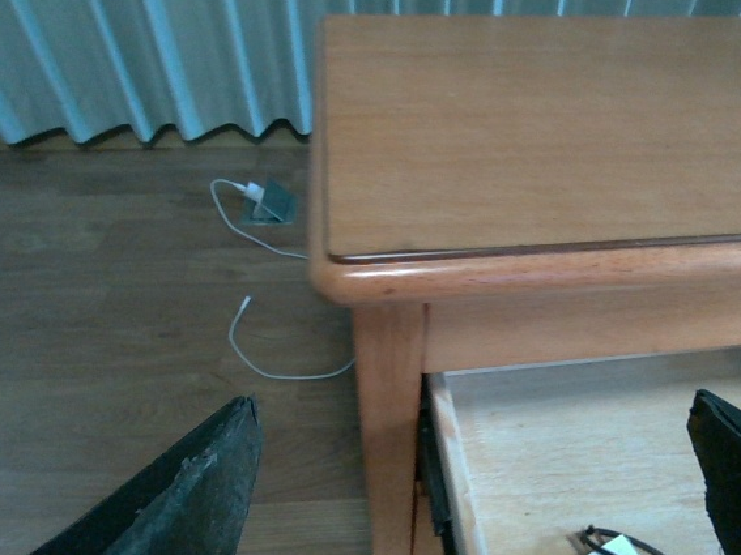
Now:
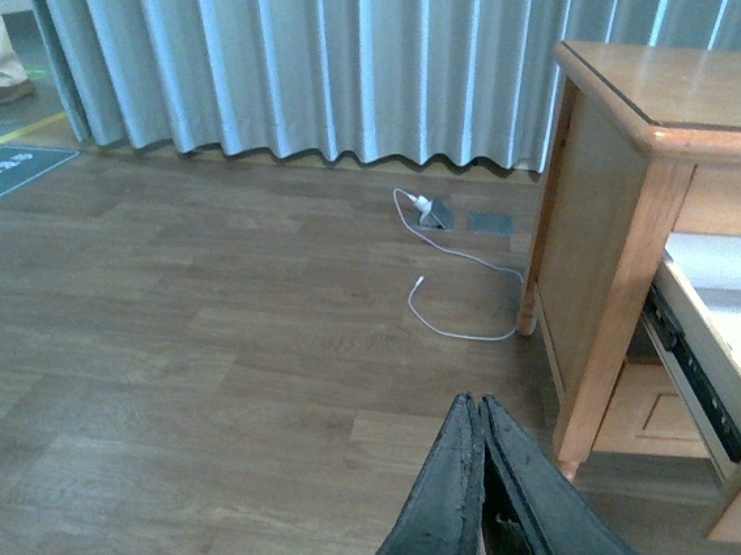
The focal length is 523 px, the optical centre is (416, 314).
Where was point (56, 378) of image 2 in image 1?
out of view
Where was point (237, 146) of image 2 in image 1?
[19, 132]
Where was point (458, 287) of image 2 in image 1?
[293, 304]
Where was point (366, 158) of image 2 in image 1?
[190, 134]
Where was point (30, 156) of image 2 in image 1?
out of view
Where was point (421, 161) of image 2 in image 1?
[256, 132]
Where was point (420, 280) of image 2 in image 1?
[246, 301]
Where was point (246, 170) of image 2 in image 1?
[38, 162]
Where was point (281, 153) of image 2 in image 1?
[79, 136]
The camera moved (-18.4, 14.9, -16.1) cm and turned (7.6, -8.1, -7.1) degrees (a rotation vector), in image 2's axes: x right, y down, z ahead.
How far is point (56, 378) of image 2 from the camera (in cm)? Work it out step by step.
In image 1: out of view, so can't triangulate
Depth by eye ~ 87.6 cm
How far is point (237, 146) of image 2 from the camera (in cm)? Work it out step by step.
In image 1: (19, 132)
Lens distortion: small
Without the rotation = (19, 132) rotated by (-7.6, 8.1, 7.1) degrees = (155, 181)
Parallax in x = 155 - 237 = -82 px
Pixels from centre = 155 - 416 = -261 px
Depth = (focal length * move right - pixels from centre * move ahead) / parallax = (523 * (-18.4) - (-261) * (-16.1)) / (-82) = (-9623.2 - 4202.1) / (-82) = -13825.3 / (-82) = 168.6 cm
